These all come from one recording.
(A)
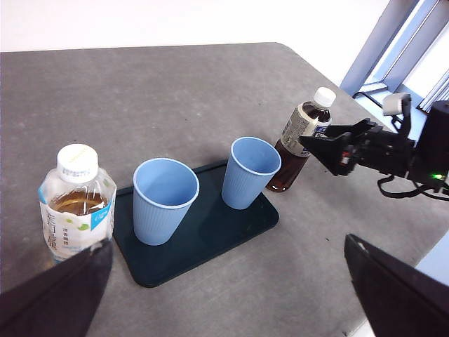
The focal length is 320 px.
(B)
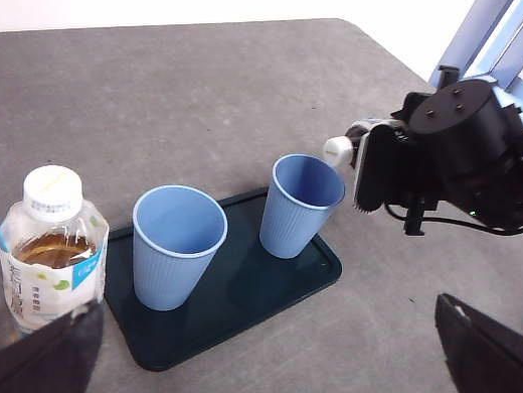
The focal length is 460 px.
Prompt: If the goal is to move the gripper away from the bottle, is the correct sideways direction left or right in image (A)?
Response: left

